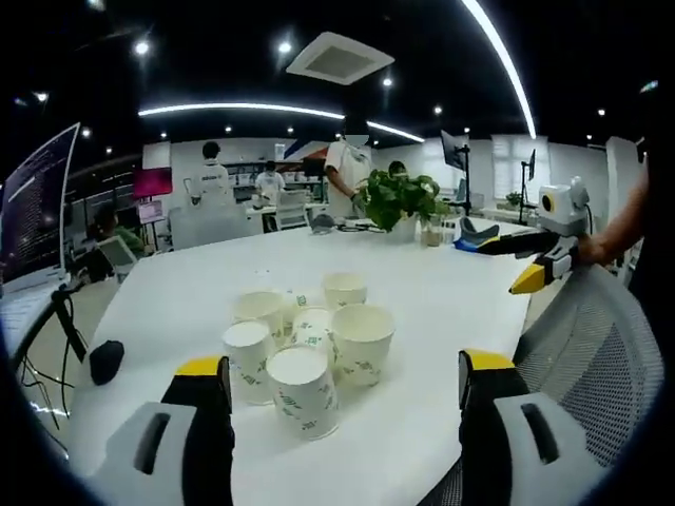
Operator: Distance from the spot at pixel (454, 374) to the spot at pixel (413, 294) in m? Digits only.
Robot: 0.237
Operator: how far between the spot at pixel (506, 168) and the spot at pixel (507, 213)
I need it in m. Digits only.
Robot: 2.377
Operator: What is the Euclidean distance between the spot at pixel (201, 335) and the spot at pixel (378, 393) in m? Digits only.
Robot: 0.299
